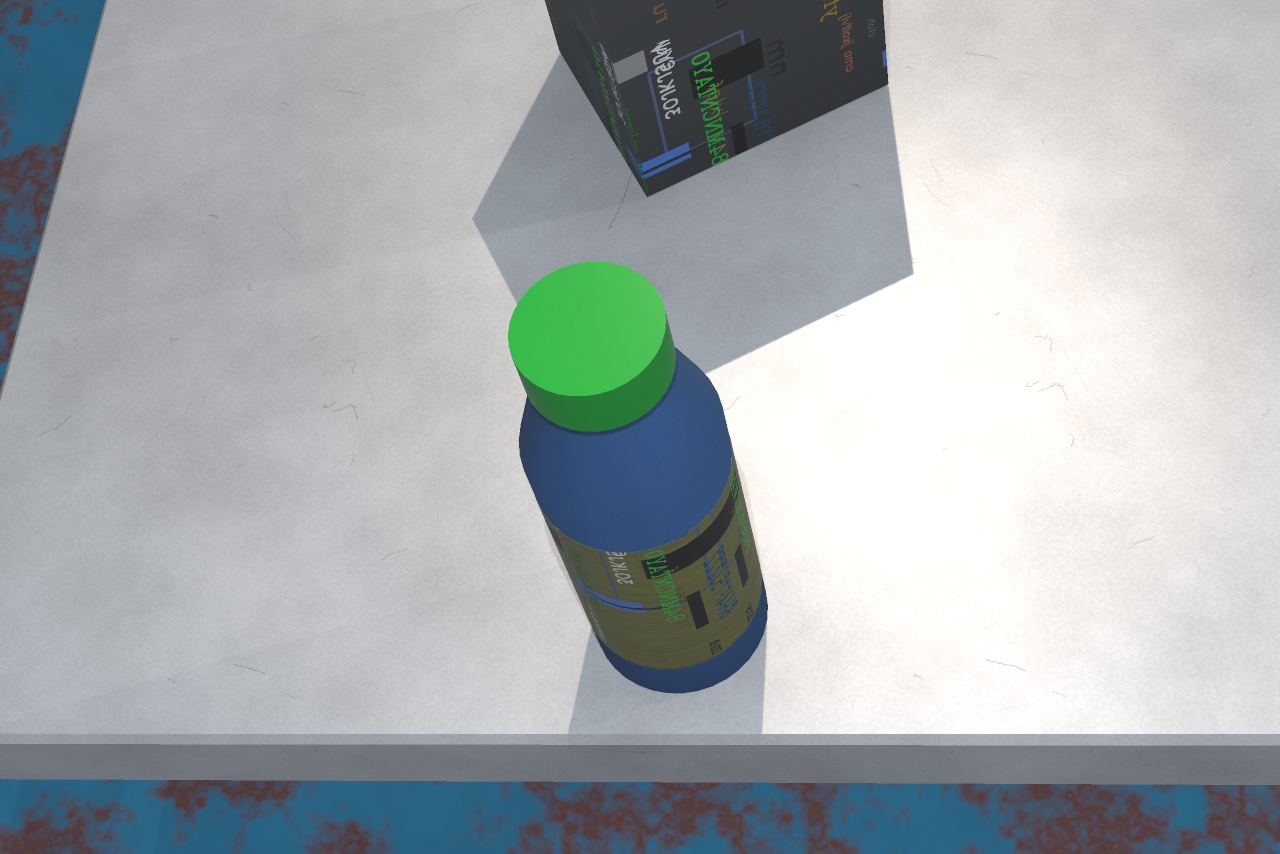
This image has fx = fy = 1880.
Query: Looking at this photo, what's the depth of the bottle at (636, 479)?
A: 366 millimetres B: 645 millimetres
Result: A
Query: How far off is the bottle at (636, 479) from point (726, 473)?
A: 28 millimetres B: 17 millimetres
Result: A
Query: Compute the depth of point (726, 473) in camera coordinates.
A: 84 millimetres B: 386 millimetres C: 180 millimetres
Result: B
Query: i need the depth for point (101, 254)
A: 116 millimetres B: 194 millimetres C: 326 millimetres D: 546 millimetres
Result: D
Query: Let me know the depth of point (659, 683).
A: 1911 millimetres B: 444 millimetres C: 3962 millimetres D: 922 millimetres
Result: B
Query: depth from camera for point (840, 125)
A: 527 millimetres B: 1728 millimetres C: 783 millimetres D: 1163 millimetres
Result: A
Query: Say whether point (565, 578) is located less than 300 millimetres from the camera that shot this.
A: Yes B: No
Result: B
